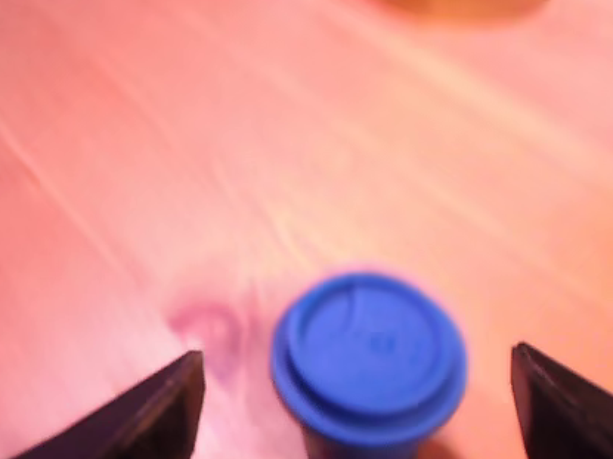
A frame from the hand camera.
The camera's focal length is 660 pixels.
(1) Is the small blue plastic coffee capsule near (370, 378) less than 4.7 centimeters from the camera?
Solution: nope
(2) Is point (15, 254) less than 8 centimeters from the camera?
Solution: nope
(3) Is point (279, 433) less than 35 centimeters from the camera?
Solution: yep
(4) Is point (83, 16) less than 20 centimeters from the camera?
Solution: nope
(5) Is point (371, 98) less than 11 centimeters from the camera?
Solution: nope
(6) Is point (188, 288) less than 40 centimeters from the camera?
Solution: yep
